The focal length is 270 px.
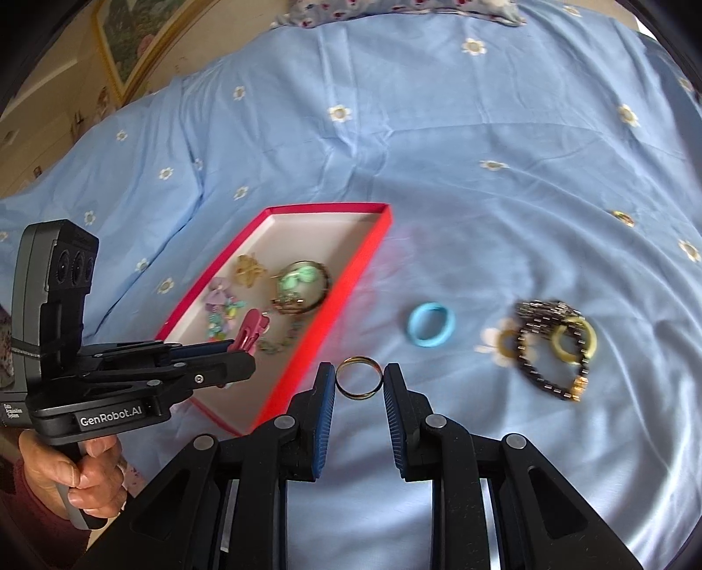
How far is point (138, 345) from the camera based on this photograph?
0.151m

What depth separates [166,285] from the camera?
46.3 centimetres

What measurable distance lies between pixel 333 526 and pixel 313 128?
2.106ft

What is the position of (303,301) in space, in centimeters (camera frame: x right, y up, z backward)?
(-5.4, -0.1, -27.0)

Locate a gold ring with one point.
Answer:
[359,377]

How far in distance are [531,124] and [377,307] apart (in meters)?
0.435

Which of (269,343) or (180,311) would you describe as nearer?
(269,343)

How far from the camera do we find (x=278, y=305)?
0.263m

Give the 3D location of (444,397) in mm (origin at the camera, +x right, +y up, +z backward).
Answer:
(57, -63, -161)

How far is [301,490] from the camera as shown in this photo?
0.135 metres

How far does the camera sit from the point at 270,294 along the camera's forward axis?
299 millimetres

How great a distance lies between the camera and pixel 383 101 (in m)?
0.438

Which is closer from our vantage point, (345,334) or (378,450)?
(378,450)

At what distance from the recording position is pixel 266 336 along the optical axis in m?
0.256

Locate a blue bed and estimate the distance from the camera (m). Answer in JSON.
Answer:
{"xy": [483, 131], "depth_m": 0.373}

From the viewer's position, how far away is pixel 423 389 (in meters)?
0.171

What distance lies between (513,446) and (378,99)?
59.1 cm

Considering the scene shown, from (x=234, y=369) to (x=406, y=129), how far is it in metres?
0.506

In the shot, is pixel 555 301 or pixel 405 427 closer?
pixel 405 427
